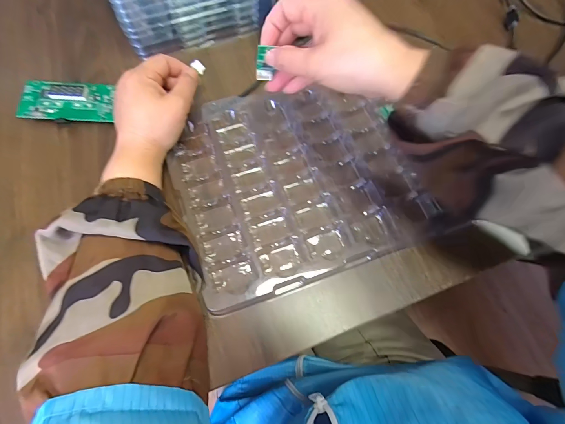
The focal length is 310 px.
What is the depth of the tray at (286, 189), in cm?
31.9
